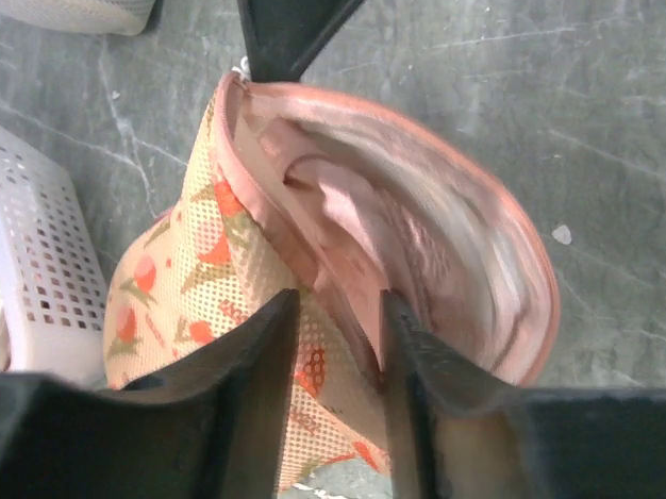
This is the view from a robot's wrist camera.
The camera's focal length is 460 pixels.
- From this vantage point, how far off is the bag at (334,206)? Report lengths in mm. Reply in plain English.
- 148 mm.
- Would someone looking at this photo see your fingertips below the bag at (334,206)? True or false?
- True.
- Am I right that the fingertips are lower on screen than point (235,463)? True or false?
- False.
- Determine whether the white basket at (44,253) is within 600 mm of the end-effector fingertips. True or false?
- true
